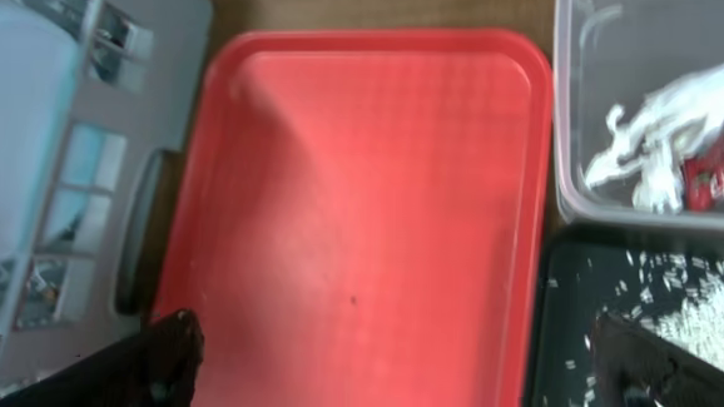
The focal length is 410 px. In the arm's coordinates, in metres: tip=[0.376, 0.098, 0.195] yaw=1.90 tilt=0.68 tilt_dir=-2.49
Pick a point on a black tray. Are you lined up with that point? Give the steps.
Black tray: pixel (569, 304)
Spot straight below the gripper: (468, 288)
Offset right in the picture ≈ 0.065 m
Offset up in the picture ≈ -0.010 m
Picture right, in the arm's axes = (cos(yaw), sin(yaw)) = (cos(1.90), sin(1.90)) = (-0.323, 0.946)
Picture up, in the arm's axes = (-sin(yaw), cos(yaw)) = (-0.946, -0.323)
Move = offset right × picture right + offset up × picture up = 0.065 × (-0.323, 0.946) + (-0.010) × (-0.946, -0.323) = (-0.012, 0.065) m
New position = tip + move = (0.376, 0.098) + (-0.012, 0.065) = (0.364, 0.163) m
Length of the move = √((-0.012)² + 0.065²) = 0.066 m
Lined up (within 0.02 m)? 0.066 ≥ 0.02, so no
